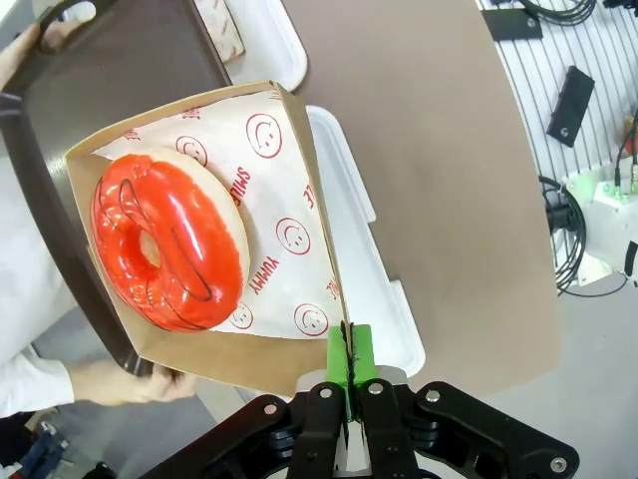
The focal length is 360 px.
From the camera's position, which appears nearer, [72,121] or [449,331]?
[72,121]

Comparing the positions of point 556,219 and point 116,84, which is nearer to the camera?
point 116,84

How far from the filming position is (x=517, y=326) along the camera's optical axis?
22.15 inches

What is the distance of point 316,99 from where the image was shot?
1.511 ft

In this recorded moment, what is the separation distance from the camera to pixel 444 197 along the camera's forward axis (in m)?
0.502

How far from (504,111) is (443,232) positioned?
20.2cm

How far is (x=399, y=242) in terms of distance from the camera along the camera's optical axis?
0.526 m

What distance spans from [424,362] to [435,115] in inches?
15.84

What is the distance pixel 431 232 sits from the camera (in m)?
0.519

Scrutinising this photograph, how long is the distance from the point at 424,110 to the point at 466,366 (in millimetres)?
444

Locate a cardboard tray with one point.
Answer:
(290,131)

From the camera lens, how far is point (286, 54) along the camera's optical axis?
0.417 meters

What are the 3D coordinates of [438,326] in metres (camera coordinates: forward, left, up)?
(0.567, -0.208, -0.132)

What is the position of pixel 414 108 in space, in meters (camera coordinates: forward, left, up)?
(0.463, -0.140, 0.191)

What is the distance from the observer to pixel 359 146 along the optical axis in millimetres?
484

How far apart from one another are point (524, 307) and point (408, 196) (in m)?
0.295

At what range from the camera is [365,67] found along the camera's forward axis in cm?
44.8

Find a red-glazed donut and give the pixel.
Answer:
(170, 240)
